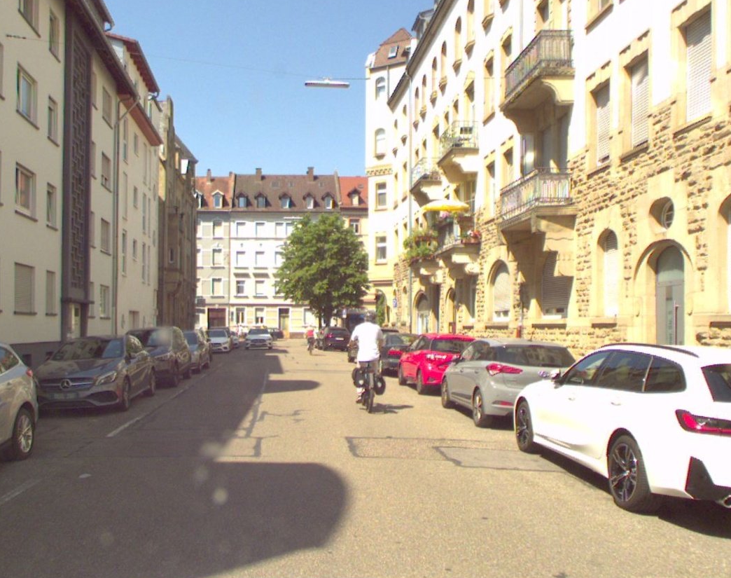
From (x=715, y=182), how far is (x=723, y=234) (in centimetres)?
92

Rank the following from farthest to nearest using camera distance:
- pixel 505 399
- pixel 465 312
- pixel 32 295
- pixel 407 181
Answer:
pixel 407 181 > pixel 465 312 > pixel 32 295 > pixel 505 399

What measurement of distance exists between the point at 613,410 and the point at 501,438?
3.47m

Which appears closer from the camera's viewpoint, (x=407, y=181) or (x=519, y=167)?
(x=519, y=167)

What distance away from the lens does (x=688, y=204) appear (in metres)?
13.7

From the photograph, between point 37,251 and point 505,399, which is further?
point 37,251

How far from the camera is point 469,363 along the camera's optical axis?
12.1 metres

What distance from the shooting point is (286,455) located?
800 centimetres

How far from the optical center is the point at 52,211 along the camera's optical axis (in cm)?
2152

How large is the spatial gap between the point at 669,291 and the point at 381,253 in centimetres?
3147

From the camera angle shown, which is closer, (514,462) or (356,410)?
(514,462)

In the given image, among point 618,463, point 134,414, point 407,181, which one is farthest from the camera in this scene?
point 407,181

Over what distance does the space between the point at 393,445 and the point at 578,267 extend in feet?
35.3

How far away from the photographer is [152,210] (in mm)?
39358

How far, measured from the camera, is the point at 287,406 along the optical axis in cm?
1296

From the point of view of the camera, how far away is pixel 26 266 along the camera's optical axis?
18.7 meters

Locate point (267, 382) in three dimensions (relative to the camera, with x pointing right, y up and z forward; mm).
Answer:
(-2761, -2541, 18216)

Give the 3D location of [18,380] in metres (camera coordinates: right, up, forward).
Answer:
(-4.17, -1.08, 7.58)

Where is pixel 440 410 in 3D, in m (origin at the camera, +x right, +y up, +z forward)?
(1.33, -2.33, 13.27)

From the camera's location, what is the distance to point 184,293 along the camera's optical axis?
5496 centimetres

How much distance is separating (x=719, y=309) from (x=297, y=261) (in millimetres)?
45212

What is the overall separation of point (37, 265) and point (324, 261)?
35.3m

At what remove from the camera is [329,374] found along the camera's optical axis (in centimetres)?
2209
